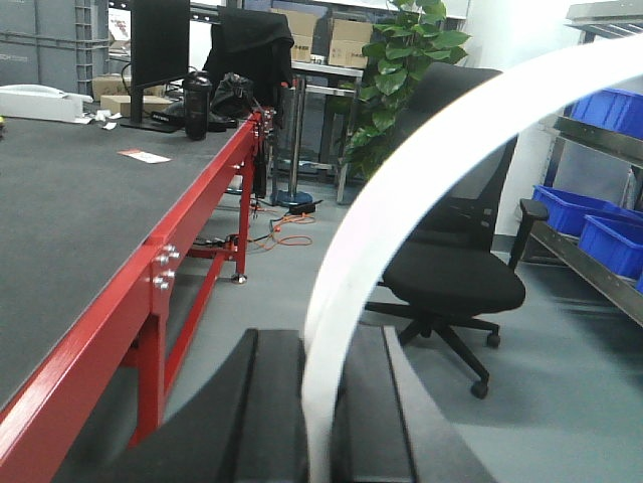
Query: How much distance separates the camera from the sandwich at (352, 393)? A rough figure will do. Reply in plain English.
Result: I can't spot any sandwich.
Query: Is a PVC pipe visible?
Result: Yes
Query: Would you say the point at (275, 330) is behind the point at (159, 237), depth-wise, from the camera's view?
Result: No
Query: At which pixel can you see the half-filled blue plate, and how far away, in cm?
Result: This photo doesn't show any half-filled blue plate.
